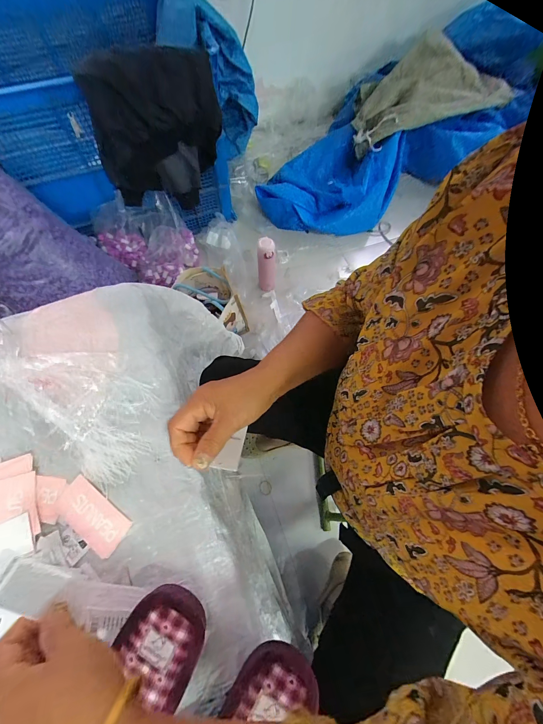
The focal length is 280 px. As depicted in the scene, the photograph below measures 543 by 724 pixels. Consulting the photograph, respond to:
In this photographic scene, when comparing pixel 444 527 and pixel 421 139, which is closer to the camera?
pixel 444 527

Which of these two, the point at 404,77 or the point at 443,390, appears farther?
the point at 404,77

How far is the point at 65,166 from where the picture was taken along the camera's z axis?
830mm

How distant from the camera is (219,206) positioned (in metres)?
1.16

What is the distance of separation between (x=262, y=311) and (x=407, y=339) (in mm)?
846

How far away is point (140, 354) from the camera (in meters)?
0.43

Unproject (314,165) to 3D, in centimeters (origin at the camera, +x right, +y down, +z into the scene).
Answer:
(18.9, -86.6, 125.0)

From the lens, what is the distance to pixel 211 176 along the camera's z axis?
106.0 centimetres

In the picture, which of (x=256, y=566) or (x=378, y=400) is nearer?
(x=378, y=400)

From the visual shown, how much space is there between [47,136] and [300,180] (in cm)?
87.0

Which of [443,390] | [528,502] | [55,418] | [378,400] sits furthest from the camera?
[55,418]

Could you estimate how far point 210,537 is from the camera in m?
0.35

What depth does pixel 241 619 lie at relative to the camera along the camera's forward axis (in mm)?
318

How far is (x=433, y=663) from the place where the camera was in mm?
390

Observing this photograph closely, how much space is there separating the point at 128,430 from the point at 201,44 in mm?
1020

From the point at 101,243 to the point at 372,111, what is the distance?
4.004ft

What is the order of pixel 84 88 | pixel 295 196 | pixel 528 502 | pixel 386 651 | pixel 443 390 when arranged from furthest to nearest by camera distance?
pixel 295 196, pixel 84 88, pixel 386 651, pixel 443 390, pixel 528 502

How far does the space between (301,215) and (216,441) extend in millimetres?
1109

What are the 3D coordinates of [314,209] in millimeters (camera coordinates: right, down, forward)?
(174, -618, 1149)

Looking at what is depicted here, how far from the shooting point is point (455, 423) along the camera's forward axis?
20.2cm

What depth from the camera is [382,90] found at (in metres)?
1.19

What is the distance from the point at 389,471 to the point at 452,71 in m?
1.76

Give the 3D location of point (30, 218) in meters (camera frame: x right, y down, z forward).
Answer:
(-0.625, -0.373, 0.738)
